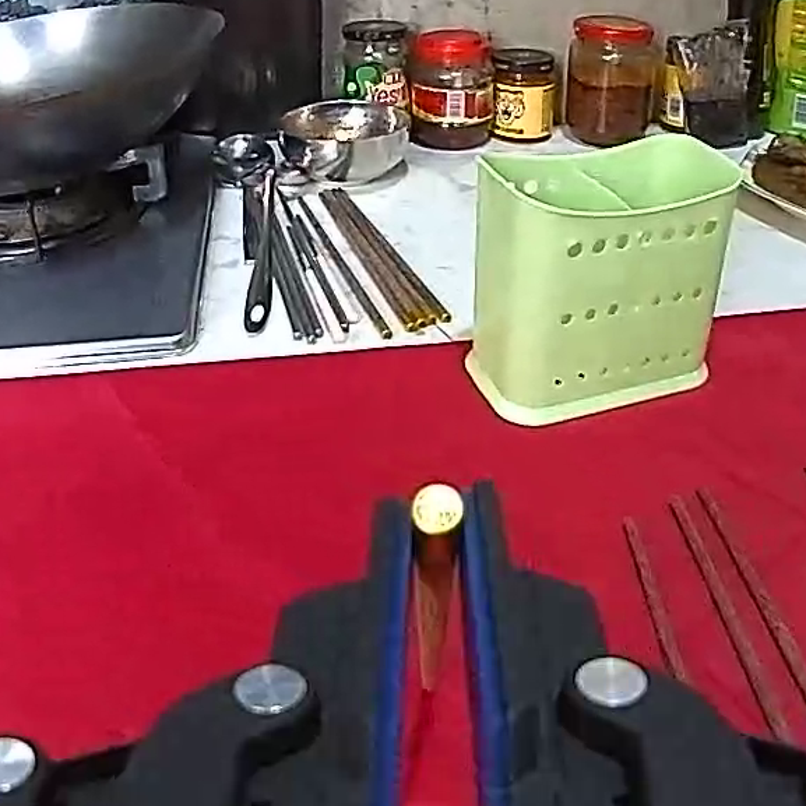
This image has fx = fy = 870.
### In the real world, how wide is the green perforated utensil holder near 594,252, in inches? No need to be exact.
Just about 6 inches.

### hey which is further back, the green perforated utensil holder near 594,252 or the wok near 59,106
I'd go with the wok.

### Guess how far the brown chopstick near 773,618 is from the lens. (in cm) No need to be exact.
It's 36 centimeters away.

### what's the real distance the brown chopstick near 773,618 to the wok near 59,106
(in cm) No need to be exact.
They're about 53 centimeters apart.

